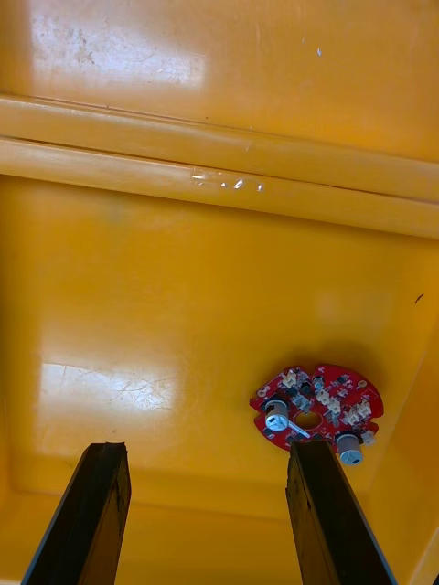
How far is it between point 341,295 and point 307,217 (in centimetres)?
9.9

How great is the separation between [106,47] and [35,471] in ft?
1.024

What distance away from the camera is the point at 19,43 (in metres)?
0.192

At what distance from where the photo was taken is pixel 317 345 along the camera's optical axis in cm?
25.1

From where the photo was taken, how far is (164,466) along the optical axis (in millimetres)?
289

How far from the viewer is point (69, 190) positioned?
21.7 centimetres

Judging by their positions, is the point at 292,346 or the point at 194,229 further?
the point at 292,346

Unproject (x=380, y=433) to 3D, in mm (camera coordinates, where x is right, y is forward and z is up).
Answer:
(131, 276, -116)

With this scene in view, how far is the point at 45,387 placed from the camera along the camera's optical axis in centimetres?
26.4

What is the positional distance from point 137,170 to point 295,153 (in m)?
0.067

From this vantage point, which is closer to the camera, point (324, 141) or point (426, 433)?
point (324, 141)

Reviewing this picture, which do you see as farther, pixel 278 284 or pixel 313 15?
pixel 278 284

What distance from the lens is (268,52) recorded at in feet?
0.629

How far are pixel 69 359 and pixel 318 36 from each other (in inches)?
10.00

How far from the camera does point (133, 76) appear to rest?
196mm

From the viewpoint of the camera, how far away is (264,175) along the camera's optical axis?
152 mm

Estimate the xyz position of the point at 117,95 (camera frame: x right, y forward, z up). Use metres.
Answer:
(-0.052, 0.199, 0.105)

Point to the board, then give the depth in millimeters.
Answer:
(315,412), 263 millimeters
